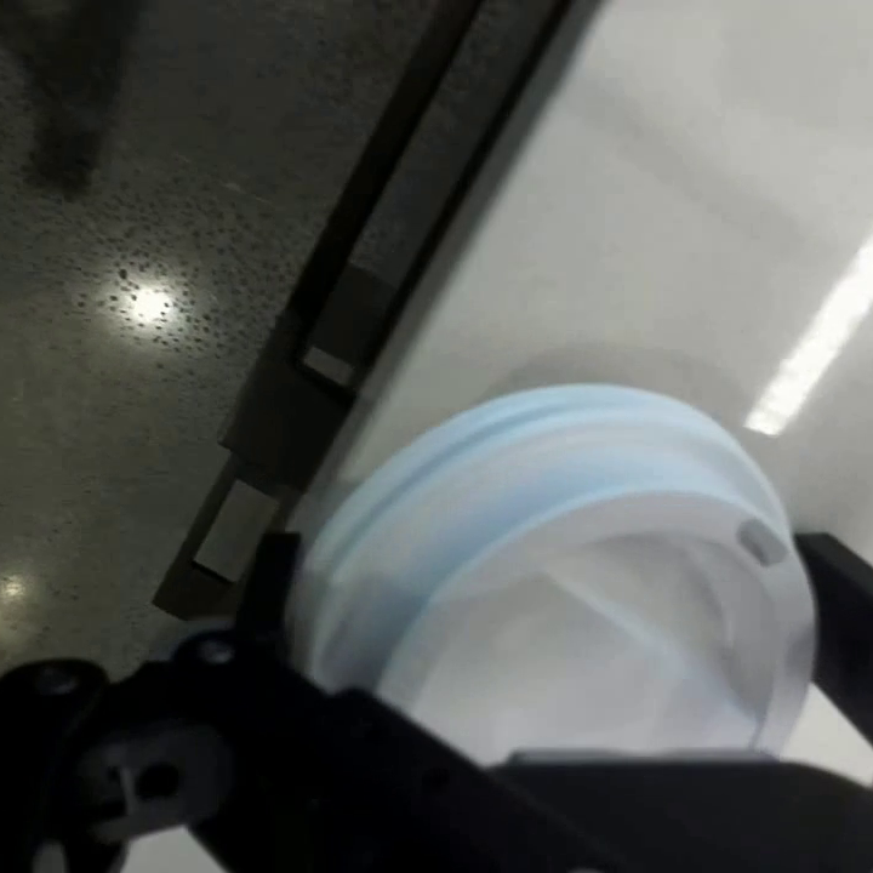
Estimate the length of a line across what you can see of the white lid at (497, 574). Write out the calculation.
True size: about 7.8 cm
Opposite edges: (296, 580), (804, 567)
Apparent size = sqrt((804 - 296)^2 + (580 - 567)^2) = 508 px
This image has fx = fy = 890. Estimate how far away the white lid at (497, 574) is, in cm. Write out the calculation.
Distance from the camera = focal length * true size / apparent size = 890 * 7.8 / 508 = 13.7 cm
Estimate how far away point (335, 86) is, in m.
1.00
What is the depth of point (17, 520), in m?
1.12
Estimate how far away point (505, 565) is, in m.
0.12
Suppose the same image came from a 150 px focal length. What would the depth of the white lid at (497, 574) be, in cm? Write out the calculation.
Distance from the camera = focal length * true size / apparent size = 150 * 7.8 / 508 = 2.3 cm
